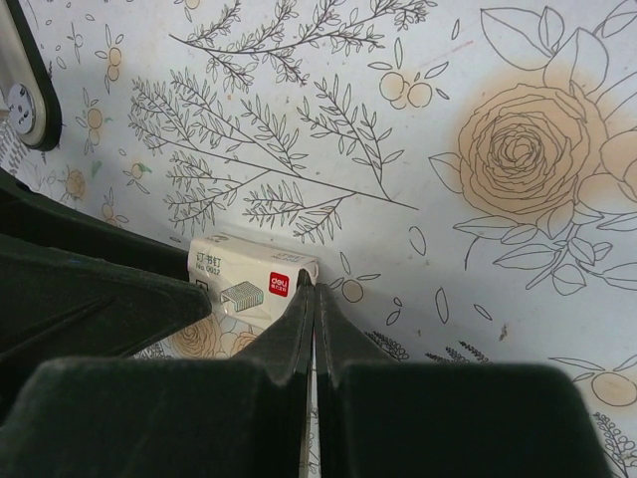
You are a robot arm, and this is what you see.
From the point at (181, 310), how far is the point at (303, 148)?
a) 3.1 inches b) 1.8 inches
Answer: a
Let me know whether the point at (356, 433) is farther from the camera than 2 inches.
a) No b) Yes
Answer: a
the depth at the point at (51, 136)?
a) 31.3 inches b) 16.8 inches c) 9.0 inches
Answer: c
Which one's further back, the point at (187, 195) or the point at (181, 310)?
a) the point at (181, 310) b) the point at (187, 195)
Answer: b
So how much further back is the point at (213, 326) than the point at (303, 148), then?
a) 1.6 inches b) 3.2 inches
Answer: a
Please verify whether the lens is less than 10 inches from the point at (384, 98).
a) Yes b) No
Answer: a
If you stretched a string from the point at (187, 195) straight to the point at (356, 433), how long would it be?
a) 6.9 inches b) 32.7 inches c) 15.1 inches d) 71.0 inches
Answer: a
